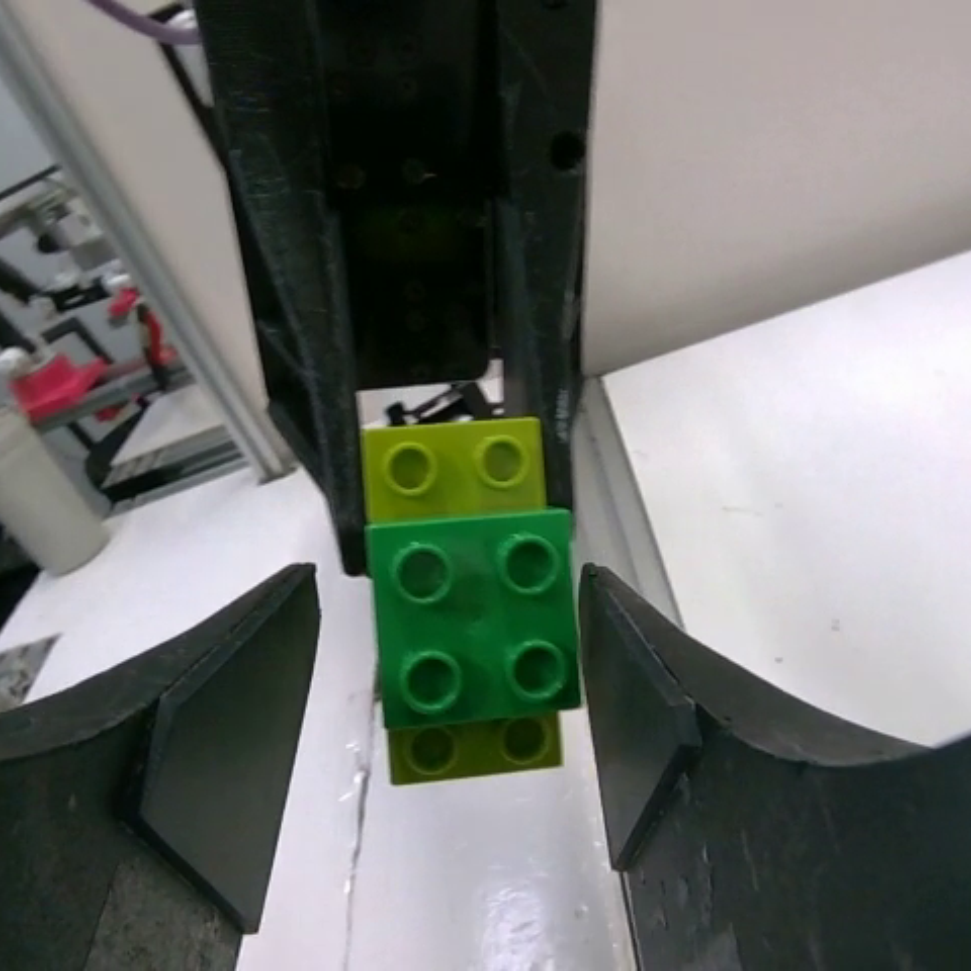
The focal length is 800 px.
Q1. The green brick at (474, 607) width?
Options: 2 cm | 3 cm
A1. 3 cm

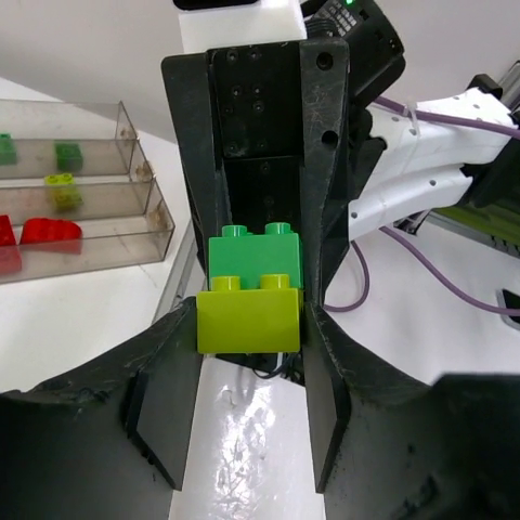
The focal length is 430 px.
Q2. The yellow-green lego at (255, 320) width? Roughly is fine.
A2. 2 cm

